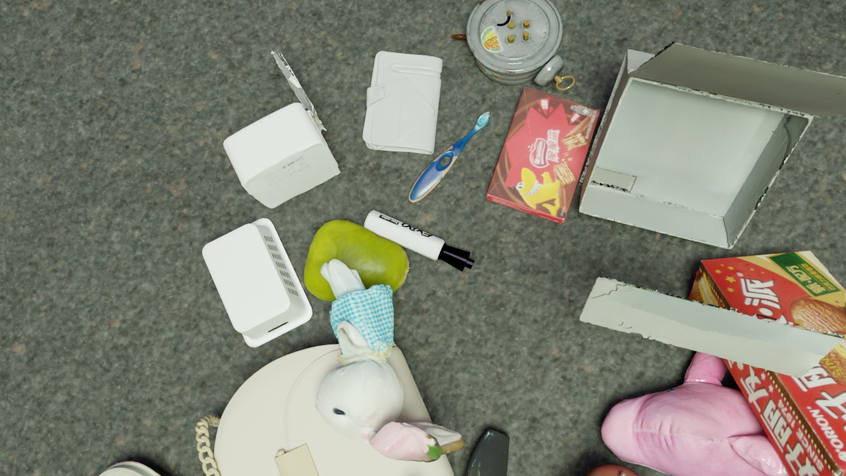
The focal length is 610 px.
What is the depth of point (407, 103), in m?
0.67
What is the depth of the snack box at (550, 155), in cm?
67.0
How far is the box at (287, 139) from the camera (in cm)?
65.3
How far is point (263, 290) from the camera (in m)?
0.63
